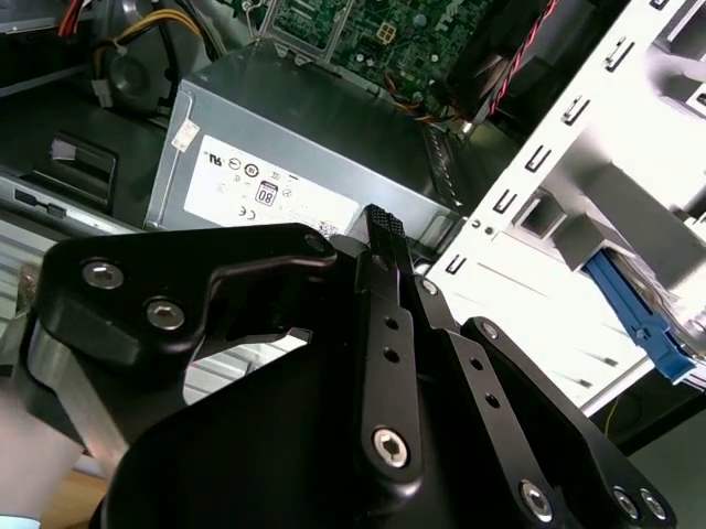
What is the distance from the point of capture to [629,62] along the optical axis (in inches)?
6.13

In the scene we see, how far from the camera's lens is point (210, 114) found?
191 millimetres

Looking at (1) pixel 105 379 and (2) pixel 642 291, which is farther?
(2) pixel 642 291

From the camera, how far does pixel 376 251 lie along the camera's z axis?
0.131 metres

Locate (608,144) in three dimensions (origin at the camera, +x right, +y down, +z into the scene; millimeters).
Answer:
(201, -92, 339)

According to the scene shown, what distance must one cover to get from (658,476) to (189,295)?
2277 millimetres

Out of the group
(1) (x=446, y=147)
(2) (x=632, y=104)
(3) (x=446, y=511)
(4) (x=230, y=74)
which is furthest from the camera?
(2) (x=632, y=104)

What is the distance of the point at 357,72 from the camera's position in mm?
307

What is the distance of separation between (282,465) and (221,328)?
1.60 inches

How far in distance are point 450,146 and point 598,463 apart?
9.99 inches

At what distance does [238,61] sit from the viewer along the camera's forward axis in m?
0.235

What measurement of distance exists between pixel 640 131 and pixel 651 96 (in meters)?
0.026

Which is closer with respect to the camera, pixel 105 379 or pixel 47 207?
pixel 105 379

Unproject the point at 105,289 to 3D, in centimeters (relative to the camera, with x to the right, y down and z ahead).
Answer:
(-4.0, 0.4, 7.1)

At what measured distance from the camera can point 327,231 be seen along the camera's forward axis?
220mm

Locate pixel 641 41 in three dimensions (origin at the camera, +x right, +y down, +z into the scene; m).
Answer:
(0.102, -0.078, 0.152)

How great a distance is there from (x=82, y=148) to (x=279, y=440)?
7.86 inches

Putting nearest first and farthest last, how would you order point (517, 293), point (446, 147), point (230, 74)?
point (230, 74) → point (446, 147) → point (517, 293)

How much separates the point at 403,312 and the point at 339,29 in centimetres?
24.1

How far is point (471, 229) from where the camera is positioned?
19.8 cm

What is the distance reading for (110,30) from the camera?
0.307 meters

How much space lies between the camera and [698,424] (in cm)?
165.2
